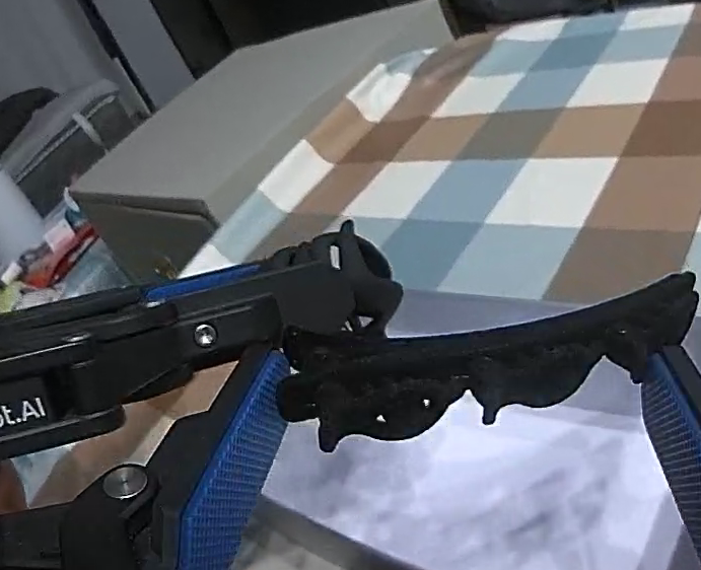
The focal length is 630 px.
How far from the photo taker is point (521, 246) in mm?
328

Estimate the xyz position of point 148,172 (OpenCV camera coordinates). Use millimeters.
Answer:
(-218, -112, 637)

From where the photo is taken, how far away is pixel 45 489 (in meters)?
0.379

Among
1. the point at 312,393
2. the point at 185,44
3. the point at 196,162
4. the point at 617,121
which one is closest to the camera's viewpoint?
the point at 312,393

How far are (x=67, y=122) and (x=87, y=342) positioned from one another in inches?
70.72

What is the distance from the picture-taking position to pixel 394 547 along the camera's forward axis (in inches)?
6.41

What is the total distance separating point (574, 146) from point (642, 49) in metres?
0.137

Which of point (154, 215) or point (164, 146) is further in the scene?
point (164, 146)

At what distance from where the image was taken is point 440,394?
0.120m

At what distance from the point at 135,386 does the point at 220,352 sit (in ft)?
0.089

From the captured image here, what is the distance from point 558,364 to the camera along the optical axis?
118 millimetres

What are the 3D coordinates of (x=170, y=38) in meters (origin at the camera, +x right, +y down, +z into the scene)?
(-0.922, -1.161, 2.818)

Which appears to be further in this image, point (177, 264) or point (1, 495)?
point (177, 264)

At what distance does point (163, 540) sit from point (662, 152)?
1.109ft

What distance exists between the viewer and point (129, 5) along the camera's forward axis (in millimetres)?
2777

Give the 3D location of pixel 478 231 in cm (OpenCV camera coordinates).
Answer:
(7.4, -3.1, 35.9)

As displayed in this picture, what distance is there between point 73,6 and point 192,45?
0.873 metres

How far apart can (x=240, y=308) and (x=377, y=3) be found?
80.16 inches

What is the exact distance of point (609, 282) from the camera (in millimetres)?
276

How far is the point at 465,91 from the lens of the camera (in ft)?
1.699

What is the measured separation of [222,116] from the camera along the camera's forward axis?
0.656 metres

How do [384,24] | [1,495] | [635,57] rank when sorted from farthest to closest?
[384,24], [635,57], [1,495]

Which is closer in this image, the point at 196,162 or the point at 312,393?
the point at 312,393
